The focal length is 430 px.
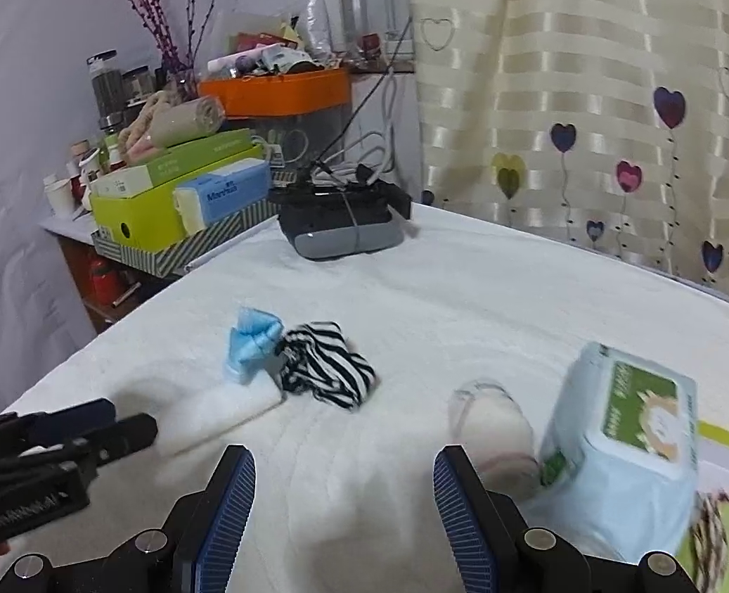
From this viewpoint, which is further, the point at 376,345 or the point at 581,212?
the point at 581,212

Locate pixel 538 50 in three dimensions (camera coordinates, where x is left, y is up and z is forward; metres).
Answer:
(-0.258, 0.368, 0.528)

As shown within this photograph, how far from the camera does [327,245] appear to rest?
489mm

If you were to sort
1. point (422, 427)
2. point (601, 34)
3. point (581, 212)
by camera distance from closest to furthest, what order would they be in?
1. point (422, 427)
2. point (601, 34)
3. point (581, 212)

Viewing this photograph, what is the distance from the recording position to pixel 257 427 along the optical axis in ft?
0.971

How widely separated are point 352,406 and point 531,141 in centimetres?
51.1

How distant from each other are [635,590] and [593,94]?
664 mm

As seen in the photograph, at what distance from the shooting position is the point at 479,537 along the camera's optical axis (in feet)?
0.250

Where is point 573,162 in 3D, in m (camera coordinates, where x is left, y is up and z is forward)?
(-0.320, 0.212, 0.591)

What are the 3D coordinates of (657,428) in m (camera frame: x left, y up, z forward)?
(-0.162, -0.066, 0.189)

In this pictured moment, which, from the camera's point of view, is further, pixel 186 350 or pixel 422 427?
pixel 186 350

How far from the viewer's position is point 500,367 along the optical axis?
1.103ft

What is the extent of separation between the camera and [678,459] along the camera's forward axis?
6.65 inches

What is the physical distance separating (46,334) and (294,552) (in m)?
1.137

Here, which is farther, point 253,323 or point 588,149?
point 588,149

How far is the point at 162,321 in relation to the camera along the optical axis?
41.8 cm

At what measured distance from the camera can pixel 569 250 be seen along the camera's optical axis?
0.497m

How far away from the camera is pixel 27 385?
3.066ft

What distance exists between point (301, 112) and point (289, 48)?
0.145 m

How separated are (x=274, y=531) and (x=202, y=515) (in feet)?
0.569

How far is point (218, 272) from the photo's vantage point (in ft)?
1.627

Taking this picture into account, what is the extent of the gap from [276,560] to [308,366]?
14.2 centimetres

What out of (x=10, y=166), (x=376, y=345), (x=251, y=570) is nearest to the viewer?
(x=251, y=570)
